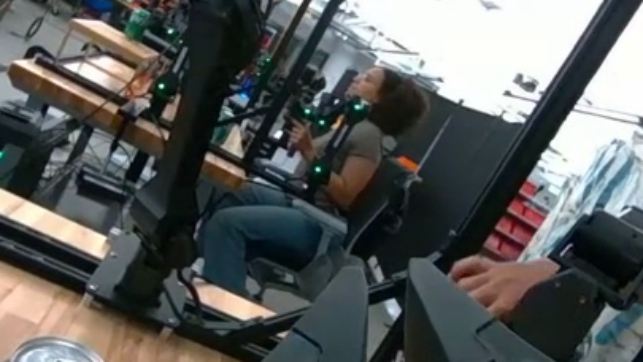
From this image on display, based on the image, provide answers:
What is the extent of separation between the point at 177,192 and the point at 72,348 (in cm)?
32.6

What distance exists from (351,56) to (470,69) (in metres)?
1.19

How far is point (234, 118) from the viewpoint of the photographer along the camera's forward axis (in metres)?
1.83

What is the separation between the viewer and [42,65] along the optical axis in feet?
5.41

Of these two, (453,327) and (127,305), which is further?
(127,305)

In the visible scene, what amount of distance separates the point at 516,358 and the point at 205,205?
178.0cm

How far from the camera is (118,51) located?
1902 millimetres

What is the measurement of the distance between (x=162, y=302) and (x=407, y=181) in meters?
1.64

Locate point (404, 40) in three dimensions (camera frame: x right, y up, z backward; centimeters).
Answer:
(81.8, 139.3, -516.9)

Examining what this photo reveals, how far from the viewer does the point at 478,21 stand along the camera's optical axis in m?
4.96

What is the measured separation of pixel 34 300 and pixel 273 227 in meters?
1.42

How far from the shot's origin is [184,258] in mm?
656

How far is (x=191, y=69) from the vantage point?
22.91 inches

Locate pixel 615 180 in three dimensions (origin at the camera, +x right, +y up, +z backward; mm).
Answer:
(1575, 3, -2751)

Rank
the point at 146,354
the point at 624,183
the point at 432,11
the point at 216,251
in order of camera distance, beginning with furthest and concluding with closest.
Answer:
the point at 432,11 → the point at 624,183 → the point at 216,251 → the point at 146,354

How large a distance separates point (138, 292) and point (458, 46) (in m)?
4.90

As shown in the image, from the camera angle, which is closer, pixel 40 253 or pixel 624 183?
pixel 40 253

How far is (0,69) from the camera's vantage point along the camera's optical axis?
405.0 centimetres

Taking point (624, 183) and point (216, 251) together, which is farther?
point (624, 183)

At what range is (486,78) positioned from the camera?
5082 mm

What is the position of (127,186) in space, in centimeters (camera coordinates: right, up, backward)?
(-99.5, -3.0, -263.2)

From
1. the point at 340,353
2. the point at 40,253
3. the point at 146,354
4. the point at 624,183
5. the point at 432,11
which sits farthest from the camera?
the point at 432,11

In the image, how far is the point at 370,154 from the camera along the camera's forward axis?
6.644ft
